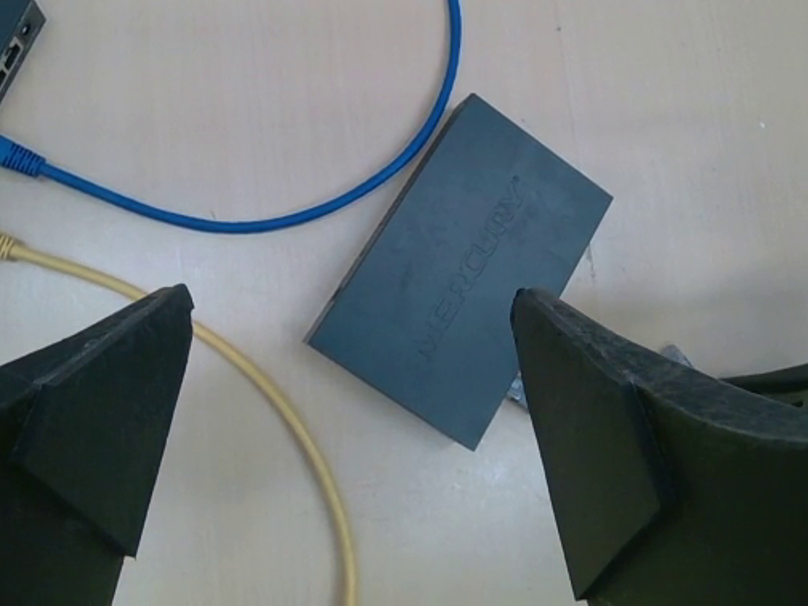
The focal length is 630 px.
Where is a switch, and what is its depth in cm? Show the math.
Location: (467, 271)
Endpoints: (387, 396), (549, 150)
Apparent span = √((549 - 387)² + (396 - 150)²) = 295 px
Actual span ≈ 15.5 cm
Depth = focal length × actual span / apparent span = 630 × 15.5 / 295 = 33.1 cm
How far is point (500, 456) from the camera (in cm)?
33.7
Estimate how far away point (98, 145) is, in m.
0.313
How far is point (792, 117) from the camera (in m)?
0.413
